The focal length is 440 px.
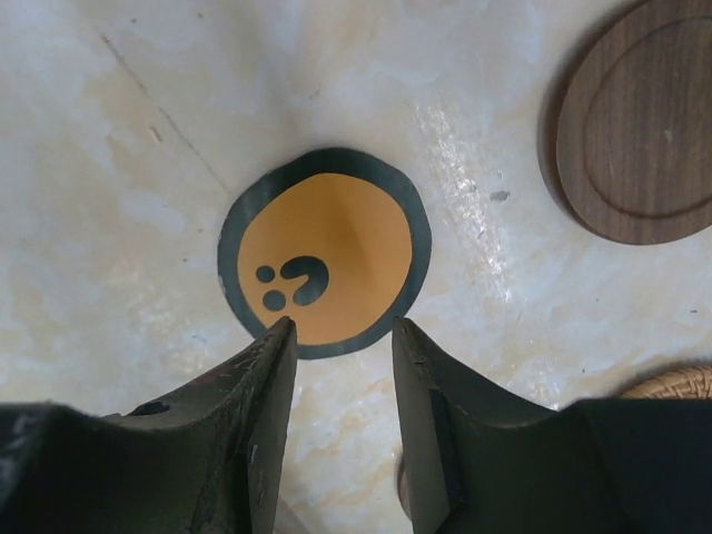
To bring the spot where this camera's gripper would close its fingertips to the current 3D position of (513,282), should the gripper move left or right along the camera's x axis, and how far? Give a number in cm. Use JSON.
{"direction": "right", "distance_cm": 7.0}

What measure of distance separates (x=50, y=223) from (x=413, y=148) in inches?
5.65

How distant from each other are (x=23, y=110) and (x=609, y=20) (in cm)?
20.8

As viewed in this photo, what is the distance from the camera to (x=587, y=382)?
203mm

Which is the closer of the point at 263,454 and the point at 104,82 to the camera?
the point at 263,454

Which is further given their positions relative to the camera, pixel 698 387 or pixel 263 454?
pixel 698 387

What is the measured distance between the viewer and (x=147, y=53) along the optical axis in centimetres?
14.9

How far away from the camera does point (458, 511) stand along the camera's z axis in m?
0.067

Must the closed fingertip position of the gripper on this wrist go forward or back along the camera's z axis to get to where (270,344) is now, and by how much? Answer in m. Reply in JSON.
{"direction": "back", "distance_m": 0.033}

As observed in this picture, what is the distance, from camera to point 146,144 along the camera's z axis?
0.522ft

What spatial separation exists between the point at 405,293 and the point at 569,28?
112 millimetres

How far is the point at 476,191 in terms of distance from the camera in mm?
169

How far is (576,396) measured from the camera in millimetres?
205

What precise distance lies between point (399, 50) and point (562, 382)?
16.1cm

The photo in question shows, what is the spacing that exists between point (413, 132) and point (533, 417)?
120 millimetres

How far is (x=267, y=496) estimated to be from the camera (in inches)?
3.89

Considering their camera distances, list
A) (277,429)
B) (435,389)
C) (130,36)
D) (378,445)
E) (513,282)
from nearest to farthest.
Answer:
(435,389), (277,429), (130,36), (513,282), (378,445)

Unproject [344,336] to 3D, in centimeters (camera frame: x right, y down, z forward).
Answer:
(-0.5, 2.8, 18.8)

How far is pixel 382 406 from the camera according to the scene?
204mm

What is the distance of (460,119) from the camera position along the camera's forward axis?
159 millimetres

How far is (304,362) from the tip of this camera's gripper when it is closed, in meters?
0.054

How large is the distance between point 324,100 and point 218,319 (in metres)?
0.099

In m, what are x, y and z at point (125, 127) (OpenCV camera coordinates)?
(-0.084, -0.052, 0.157)

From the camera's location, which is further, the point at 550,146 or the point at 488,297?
the point at 488,297

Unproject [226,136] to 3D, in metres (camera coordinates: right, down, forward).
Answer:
(-0.047, -0.049, 0.159)

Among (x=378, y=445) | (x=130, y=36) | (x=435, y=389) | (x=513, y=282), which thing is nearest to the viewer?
(x=435, y=389)

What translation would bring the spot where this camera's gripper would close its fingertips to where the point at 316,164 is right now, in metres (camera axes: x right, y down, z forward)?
(-0.011, -0.060, 0.014)
